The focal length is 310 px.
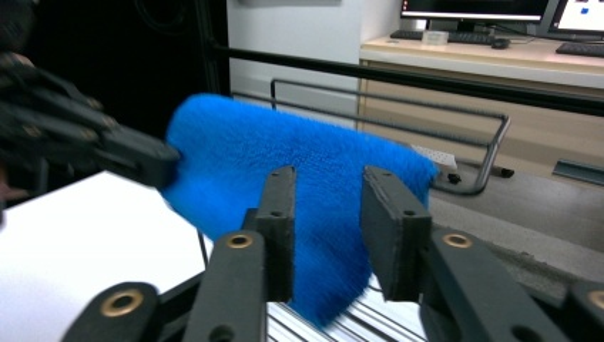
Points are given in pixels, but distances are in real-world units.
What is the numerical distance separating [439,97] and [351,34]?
1.539 feet

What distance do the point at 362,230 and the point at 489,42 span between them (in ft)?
4.927

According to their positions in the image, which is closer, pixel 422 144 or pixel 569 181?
pixel 569 181

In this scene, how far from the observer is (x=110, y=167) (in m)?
0.174

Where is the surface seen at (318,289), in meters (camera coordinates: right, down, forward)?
(0.007, 0.051, 0.133)

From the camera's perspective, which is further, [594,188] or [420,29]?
[420,29]

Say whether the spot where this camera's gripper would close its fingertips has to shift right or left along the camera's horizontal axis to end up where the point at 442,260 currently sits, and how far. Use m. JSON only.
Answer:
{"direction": "right", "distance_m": 0.020}

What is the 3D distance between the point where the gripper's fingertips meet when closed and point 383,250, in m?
0.037

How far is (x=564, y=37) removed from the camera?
4.219ft

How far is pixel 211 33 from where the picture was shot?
4.936 feet

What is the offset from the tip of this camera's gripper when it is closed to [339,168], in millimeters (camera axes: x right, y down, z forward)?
(9, -7, 32)

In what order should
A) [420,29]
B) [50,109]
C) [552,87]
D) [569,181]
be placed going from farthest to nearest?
[420,29], [569,181], [552,87], [50,109]

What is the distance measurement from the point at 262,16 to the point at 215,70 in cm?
37.5

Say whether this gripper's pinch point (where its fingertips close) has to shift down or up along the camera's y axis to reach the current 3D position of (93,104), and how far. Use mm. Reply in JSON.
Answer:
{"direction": "up", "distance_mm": 48}

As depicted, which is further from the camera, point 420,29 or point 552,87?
point 420,29

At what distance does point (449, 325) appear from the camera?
0.065m

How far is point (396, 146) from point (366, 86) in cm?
141.1

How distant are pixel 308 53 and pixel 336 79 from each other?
0.646ft

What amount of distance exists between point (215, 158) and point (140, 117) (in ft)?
5.261

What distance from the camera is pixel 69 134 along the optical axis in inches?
6.33

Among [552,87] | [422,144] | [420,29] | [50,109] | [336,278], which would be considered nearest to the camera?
[336,278]

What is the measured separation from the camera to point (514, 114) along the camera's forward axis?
3.770 feet

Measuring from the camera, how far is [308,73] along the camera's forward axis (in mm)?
1586

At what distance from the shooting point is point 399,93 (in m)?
1.381

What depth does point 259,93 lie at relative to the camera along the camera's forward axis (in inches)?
72.89

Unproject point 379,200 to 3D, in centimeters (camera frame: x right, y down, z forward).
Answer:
(2.1, 0.8, 8.3)

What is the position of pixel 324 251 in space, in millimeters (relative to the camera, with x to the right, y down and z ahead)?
(10, 36, 139)
